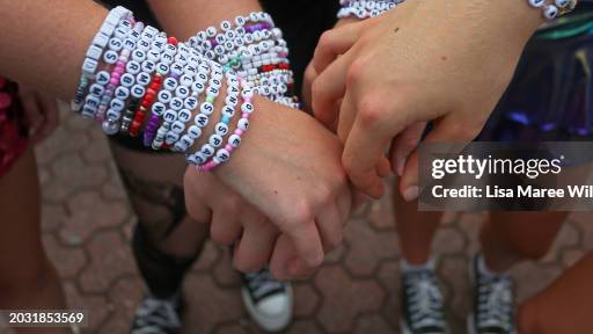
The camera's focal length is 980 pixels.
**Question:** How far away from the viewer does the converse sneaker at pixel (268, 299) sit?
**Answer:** 167.0 cm

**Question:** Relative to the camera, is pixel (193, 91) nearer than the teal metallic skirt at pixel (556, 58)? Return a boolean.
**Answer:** True

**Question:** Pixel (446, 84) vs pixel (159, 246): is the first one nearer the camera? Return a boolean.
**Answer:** True

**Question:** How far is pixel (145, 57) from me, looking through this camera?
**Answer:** 97.6 cm

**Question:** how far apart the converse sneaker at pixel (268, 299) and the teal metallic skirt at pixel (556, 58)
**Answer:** 69.0 cm

